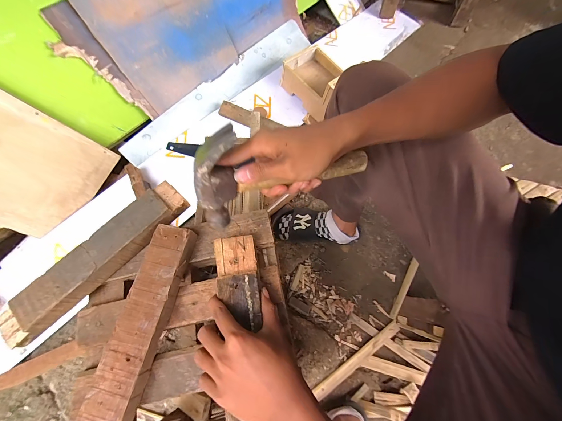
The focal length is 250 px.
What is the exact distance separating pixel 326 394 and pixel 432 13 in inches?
62.51

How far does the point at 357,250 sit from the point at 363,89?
1.774ft

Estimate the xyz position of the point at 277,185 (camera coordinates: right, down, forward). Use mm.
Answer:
(-5, -31, 309)

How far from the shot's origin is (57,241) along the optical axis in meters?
0.734

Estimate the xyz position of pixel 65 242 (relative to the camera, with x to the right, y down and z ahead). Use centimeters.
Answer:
(-62.1, 9.4, 73.1)

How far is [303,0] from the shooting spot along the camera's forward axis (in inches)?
40.71

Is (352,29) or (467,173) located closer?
(467,173)

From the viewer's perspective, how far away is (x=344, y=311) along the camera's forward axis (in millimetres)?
758

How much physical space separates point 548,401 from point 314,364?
48.9 centimetres

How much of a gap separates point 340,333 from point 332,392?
0.476 ft

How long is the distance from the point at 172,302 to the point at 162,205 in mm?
148

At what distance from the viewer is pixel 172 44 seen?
0.820 m

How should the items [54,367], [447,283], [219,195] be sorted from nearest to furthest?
[219,195] < [447,283] < [54,367]

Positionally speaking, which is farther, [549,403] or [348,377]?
[348,377]

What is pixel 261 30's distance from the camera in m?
0.977

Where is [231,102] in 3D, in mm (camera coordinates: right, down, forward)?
(-173, -377, 887)

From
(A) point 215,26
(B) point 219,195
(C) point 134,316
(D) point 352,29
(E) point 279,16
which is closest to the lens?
(B) point 219,195

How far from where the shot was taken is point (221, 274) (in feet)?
1.201

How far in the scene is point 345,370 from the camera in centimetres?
68.9

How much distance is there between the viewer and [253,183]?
0.289m

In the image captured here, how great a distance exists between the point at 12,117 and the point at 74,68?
20.6 centimetres

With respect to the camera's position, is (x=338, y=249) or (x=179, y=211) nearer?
(x=179, y=211)

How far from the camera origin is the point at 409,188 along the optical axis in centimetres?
38.8
